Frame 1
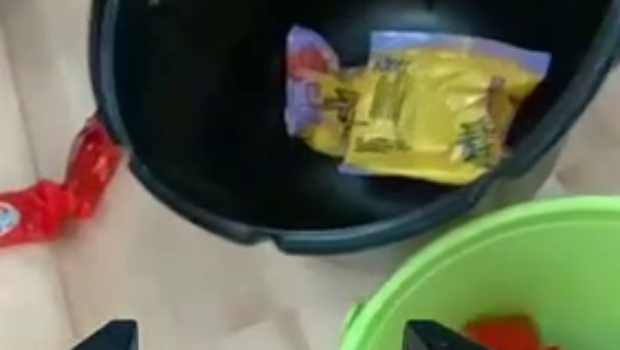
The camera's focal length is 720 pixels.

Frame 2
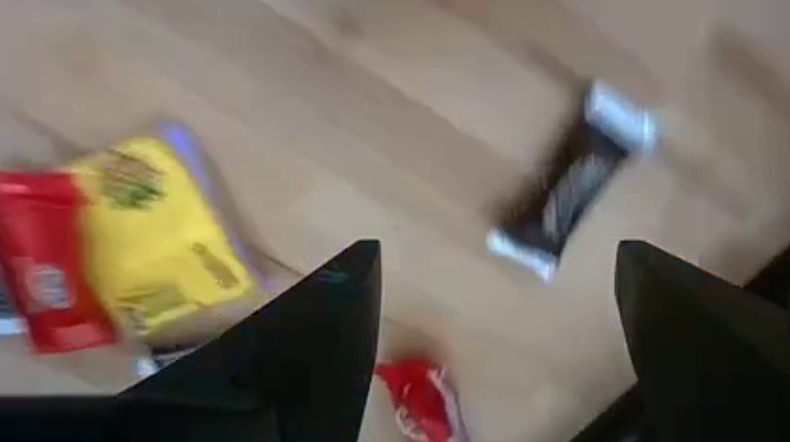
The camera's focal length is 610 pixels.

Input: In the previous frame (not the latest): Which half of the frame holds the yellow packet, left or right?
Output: right
